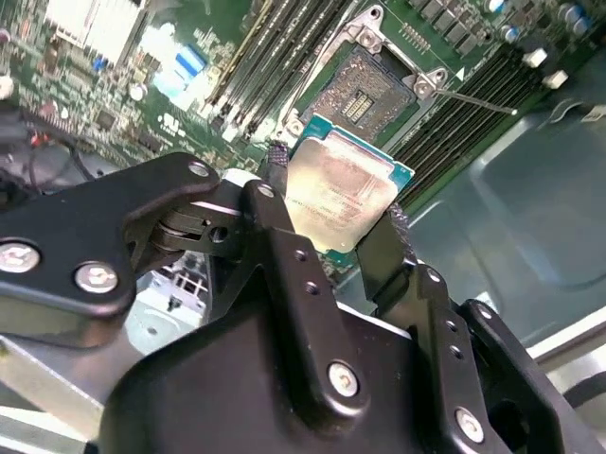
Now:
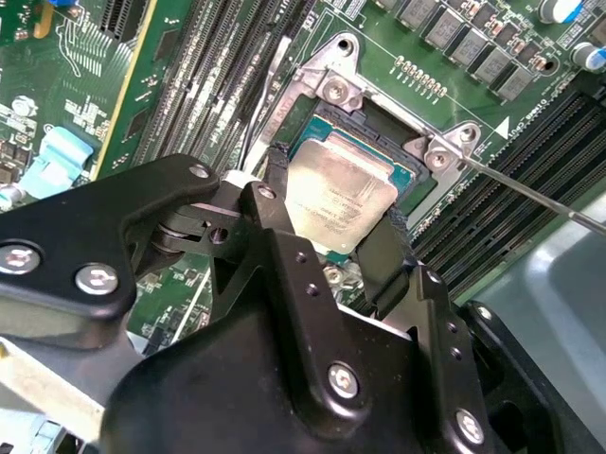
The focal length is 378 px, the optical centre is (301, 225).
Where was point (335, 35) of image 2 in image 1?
[370, 5]
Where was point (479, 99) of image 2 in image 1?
[448, 54]
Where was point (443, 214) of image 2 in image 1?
[421, 128]
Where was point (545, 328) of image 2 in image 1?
[477, 199]
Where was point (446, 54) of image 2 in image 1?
[431, 24]
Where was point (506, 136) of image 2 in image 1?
[462, 79]
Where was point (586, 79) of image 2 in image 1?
[506, 47]
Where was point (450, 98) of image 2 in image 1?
[431, 52]
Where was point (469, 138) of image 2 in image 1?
[440, 78]
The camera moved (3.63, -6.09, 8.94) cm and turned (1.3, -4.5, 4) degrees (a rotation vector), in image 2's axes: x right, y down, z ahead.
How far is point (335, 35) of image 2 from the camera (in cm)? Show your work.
In image 1: (370, 5)
Lens distortion: small
Without the rotation = (370, 5) rotated by (-1.3, 4.5, -4) degrees = (385, 8)
Disparity in x = 385 − 335 = 50 px
Pixels from centre = 385 − 301 = 84 px
Depth = (focal length × move right − pixels from centre × move ahead) / disparity = (378 × 3.63 − 84 × 8.94) / 50 = (1372.14 − 750.96) / 50 = 621.18 / 50 = 12.4 cm
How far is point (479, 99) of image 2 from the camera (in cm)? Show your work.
In image 1: (448, 54)
Lens distortion: small
Without the rotation = (448, 54) rotated by (-1.3, 4.5, -4) degrees = (469, 48)
Disparity in y = 48 − 99 = -51 px
Pixels from centre = 48 − 225 = -177 px
Depth = (focal length × move down − pixels from centre × move ahead) / disparity = (378 × (-6.09) − (-177) × 8.94) / (-51) = (-2302.02 − (-1582.38)) / (-51) = -719.64 / (-51) = 14.1 cm
